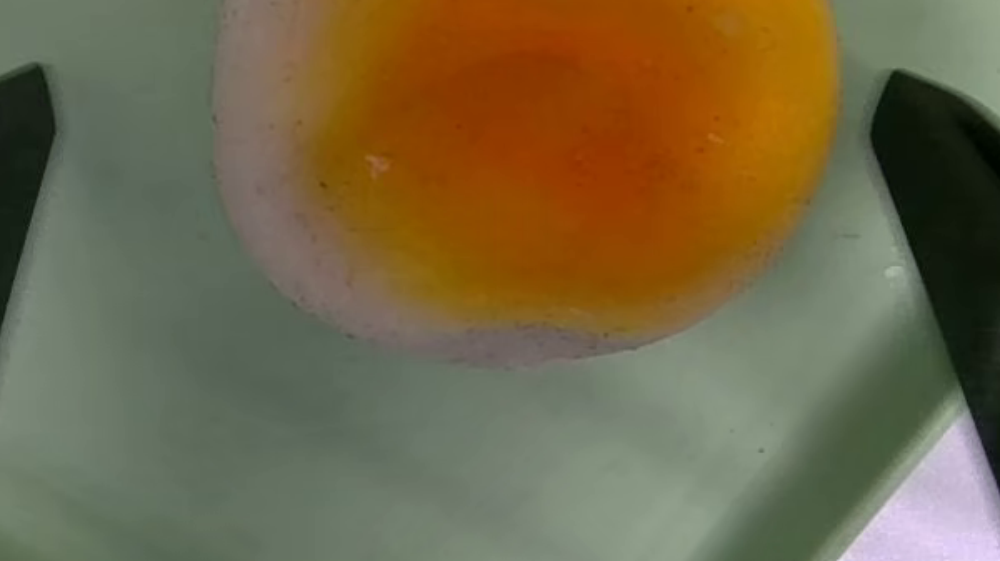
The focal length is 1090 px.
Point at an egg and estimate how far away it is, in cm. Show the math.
Location: (530, 44)
Endpoints: (215, 68), (835, 68)
Span in pixels = 835 - 215 = 620 px
Physical span ≈ 6.3 cm
Depth = focal length × physical span / span in pixels = 1090 × 6.3 / 620 = 11.1 cm
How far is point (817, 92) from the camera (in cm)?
10.9
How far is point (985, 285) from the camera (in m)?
0.094
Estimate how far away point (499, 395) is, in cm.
14.9
